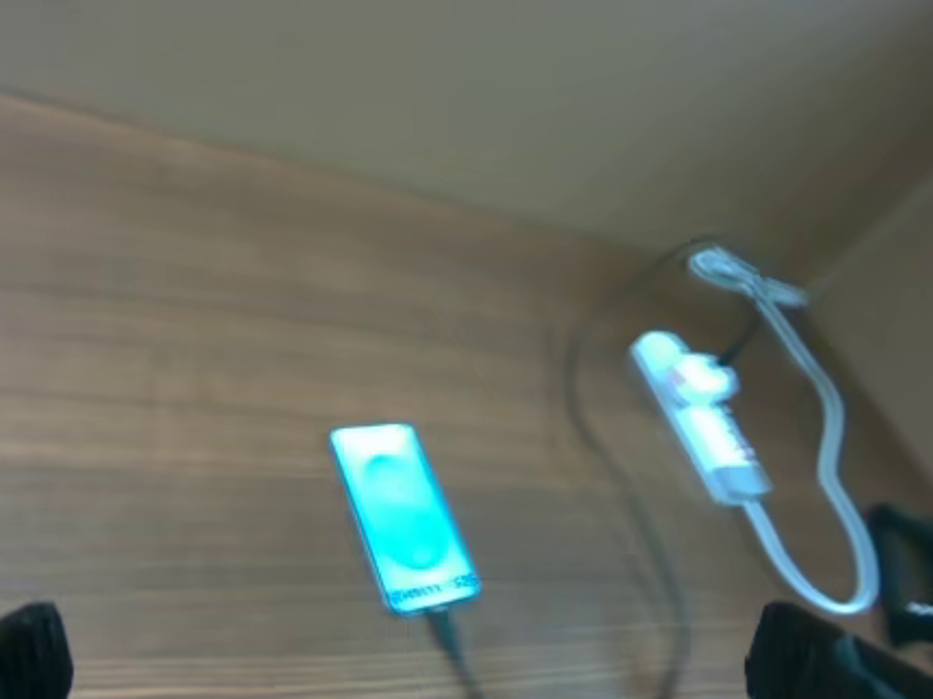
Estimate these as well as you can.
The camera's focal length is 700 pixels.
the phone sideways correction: right 0.1 cm
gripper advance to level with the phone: 31.5 cm
